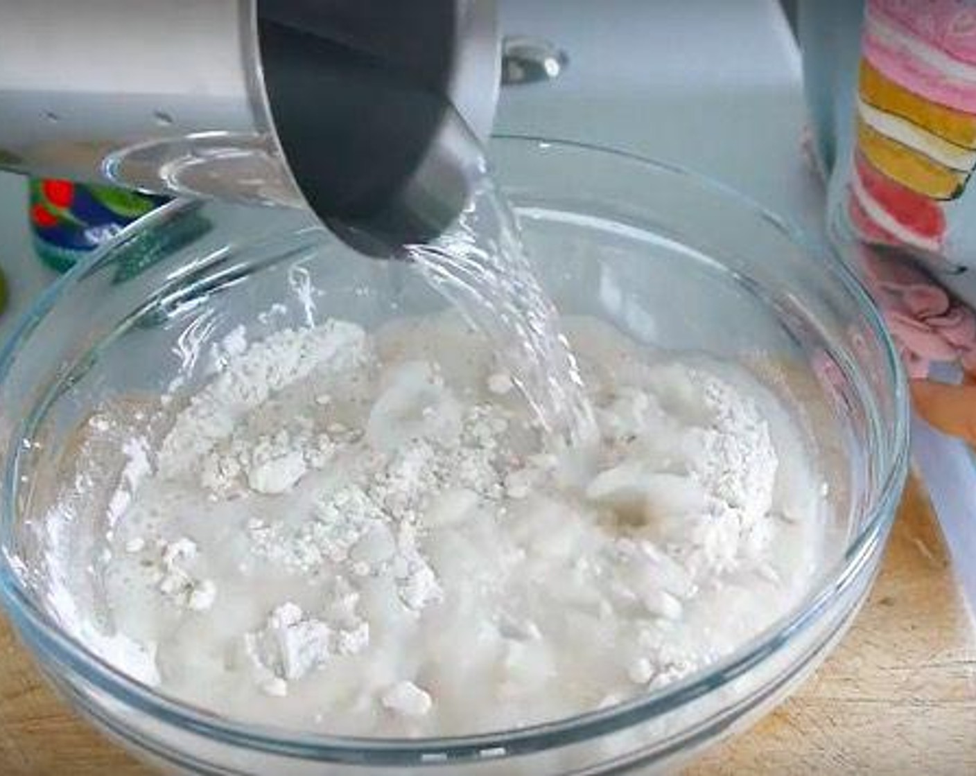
1. What would the dough mixture located at (450, 532) measure tip to tip?
0.20 m
2. Could you estimate how far the dough mixture located at (450, 532) is from the camera?
0.73 m
